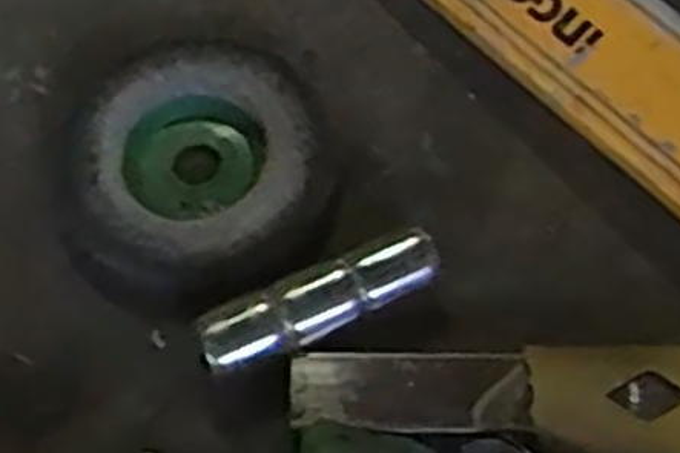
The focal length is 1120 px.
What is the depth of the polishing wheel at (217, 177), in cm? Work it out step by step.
Endpoints: (69, 176), (336, 176)
True size ≈ 9.0 cm
Size in the image = 336 - 69 = 267 px
Distance from the camera = focal length × true size / size in the image = 1120 × 9.0 / 267 = 37.8 cm
